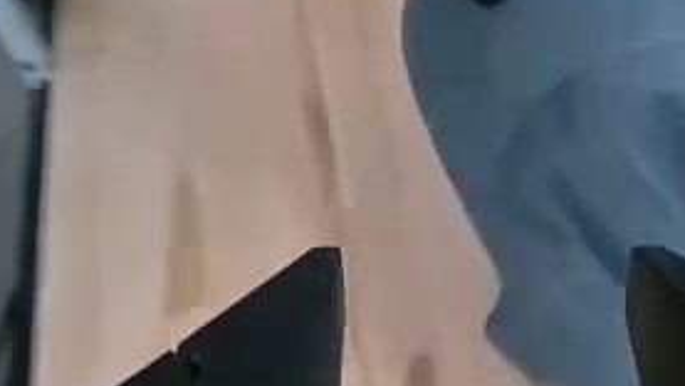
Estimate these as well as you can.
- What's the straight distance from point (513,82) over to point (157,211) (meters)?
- 0.306 m
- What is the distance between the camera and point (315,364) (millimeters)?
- 87 mm
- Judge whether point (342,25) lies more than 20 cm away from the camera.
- yep
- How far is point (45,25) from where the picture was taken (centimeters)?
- 69.2 cm
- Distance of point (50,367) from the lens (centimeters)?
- 51.9 cm
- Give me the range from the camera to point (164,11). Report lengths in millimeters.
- 613 mm
